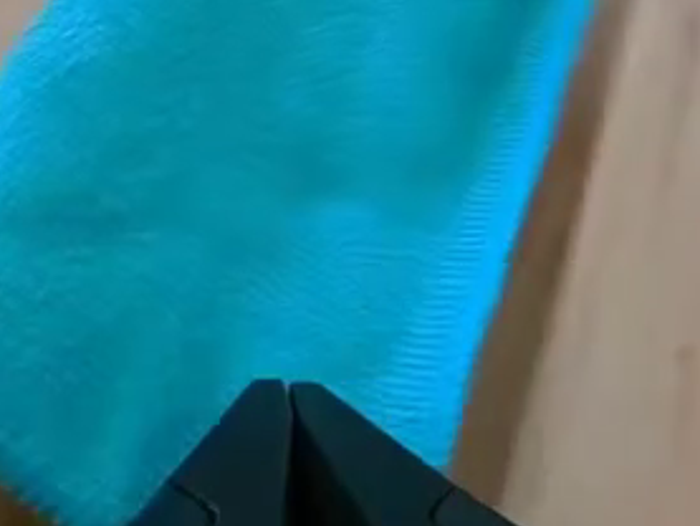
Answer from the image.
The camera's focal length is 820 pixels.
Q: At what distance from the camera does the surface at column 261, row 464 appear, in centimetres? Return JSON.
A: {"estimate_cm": 7.8}
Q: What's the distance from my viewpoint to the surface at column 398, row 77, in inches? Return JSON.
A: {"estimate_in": 5.8}
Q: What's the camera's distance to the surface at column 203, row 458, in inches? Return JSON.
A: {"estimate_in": 3.1}
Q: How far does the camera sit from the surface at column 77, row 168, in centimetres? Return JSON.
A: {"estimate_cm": 11.2}
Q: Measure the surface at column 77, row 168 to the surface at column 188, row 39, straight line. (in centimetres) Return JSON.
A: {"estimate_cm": 3.0}
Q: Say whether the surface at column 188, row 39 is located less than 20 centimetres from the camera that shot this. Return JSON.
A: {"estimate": true}
